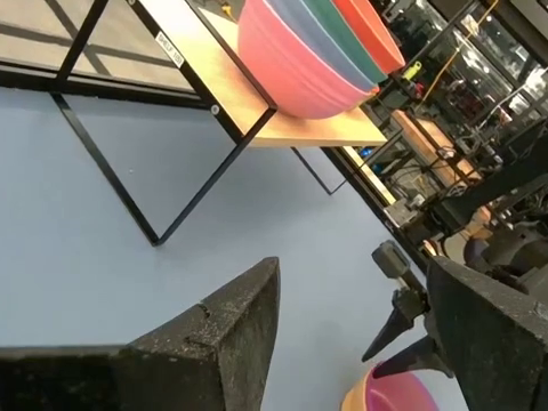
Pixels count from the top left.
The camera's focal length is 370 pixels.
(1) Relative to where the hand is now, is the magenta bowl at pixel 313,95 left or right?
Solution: left
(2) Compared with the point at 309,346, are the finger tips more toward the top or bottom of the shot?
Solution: top
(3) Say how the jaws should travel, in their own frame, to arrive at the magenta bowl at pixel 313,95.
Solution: left 1.8 cm; up 3.8 cm; forward 25.1 cm
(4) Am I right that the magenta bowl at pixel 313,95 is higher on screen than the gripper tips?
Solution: yes
